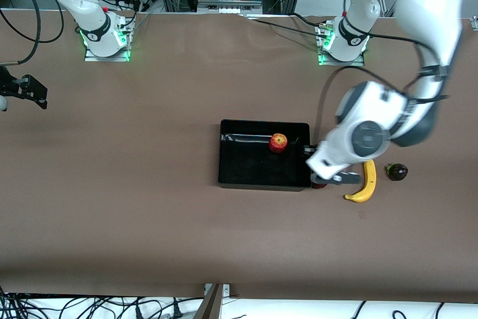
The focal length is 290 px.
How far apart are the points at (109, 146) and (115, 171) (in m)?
0.105
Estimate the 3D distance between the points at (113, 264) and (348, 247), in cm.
81.5
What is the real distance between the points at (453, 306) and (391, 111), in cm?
81.4
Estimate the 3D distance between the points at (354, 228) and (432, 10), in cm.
71.9
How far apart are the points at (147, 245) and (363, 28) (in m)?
1.135
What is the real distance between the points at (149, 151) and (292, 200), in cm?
57.5
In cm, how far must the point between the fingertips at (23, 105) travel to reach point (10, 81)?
11.1
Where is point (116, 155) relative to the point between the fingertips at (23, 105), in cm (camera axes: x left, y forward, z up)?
-6.6, 42.9, -11.2
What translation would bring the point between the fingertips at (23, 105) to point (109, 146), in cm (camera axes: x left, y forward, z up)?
-3.6, 44.0, -7.9
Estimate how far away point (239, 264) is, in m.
0.992
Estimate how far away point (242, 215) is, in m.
1.045
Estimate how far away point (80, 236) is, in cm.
101.9
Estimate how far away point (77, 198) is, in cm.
106.1
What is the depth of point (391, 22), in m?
1.321
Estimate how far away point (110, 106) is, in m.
1.187
